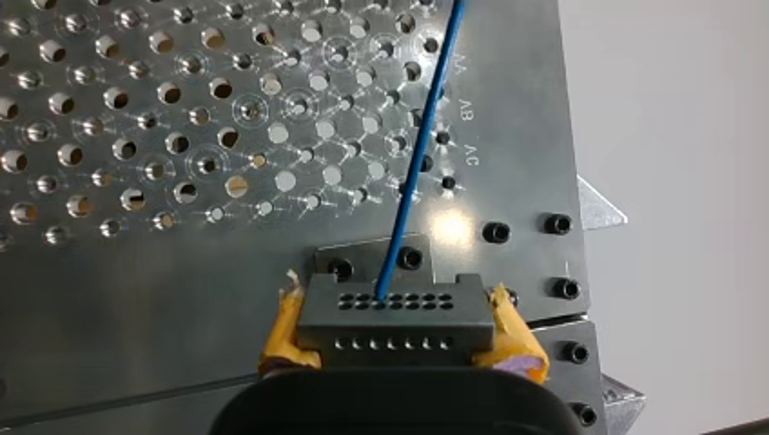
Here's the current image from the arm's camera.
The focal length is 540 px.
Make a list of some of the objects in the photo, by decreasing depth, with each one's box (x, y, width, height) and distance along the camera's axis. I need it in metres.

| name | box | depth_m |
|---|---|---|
| metal bracket | [602, 375, 44, 60] | 0.280 |
| metal bracket | [577, 176, 51, 54] | 0.272 |
| black hex socket screw | [569, 402, 30, 26] | 0.257 |
| black hex socket screw | [562, 343, 27, 21] | 0.254 |
| black hex socket screw | [553, 277, 27, 24] | 0.253 |
| black hex socket screw | [544, 214, 29, 22] | 0.251 |
| black hex socket screw | [482, 223, 29, 22] | 0.243 |
| black hex socket screw | [397, 246, 26, 26] | 0.233 |
| metal bracket | [316, 234, 117, 49] | 0.229 |
| black hex socket screw | [328, 259, 26, 24] | 0.228 |
| perforated metal plate | [0, 0, 589, 420] | 0.219 |

